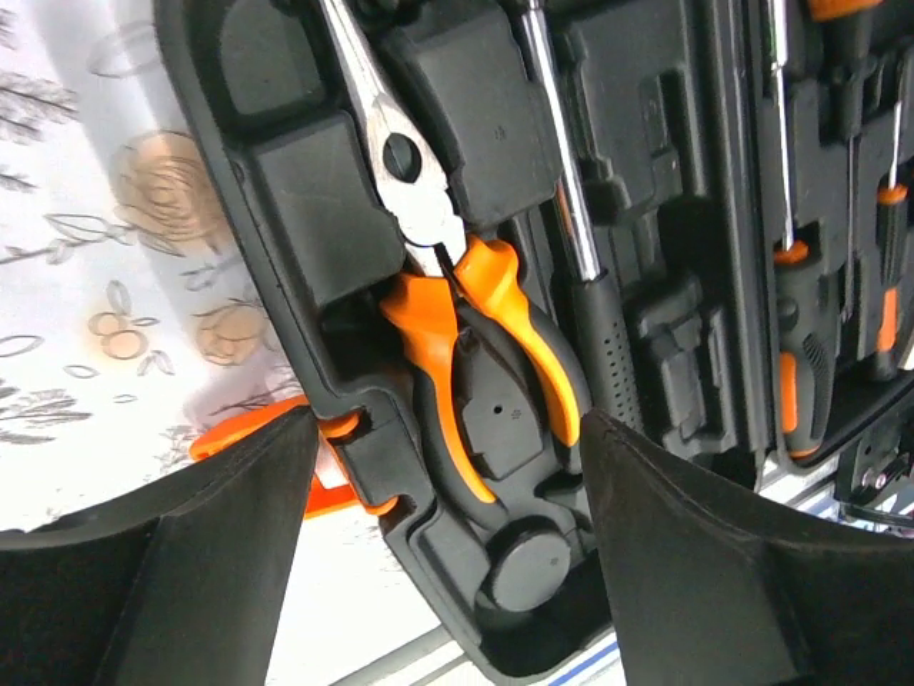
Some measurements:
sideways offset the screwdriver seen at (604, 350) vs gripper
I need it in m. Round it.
Around 0.05 m to the right.
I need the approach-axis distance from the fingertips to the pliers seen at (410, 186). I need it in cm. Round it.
That'd be 4 cm.
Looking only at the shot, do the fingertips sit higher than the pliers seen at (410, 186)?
No.
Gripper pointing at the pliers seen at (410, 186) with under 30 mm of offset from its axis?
no
